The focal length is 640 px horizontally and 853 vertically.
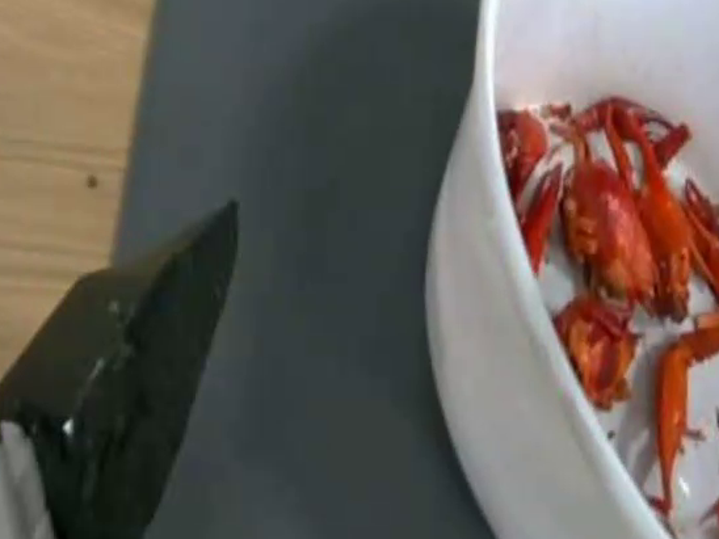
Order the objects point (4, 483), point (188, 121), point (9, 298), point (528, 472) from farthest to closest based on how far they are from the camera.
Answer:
point (188, 121) > point (9, 298) > point (528, 472) > point (4, 483)

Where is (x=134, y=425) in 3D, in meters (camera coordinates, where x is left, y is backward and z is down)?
(0.032, -0.097, 0.017)

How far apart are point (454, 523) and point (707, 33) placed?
189 mm

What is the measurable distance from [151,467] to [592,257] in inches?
7.38

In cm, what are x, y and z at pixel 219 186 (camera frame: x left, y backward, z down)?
(5.0, -24.1, -2.3)

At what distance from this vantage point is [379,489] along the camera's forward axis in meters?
0.218

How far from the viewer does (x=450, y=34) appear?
1.010 feet

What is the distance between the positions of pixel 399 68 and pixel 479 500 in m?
0.152

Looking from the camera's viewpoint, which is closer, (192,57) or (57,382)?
(57,382)

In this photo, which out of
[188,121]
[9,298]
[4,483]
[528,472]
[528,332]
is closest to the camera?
[4,483]

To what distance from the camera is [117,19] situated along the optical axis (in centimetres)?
25.7

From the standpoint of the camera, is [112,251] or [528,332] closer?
[528,332]

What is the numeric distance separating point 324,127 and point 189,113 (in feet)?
0.172

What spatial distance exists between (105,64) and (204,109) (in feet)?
0.122

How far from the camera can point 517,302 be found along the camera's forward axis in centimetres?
13.9

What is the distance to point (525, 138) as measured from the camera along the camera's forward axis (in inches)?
10.05

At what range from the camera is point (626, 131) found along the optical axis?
27.3cm

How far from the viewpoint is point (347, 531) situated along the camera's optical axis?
211 mm

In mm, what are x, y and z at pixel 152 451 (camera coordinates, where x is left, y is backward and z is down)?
(31, -103, 21)

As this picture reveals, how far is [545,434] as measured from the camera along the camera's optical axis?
148 mm

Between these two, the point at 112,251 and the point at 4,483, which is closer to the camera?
the point at 4,483

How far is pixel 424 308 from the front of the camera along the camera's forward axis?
24.7 centimetres

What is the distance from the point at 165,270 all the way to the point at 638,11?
227mm
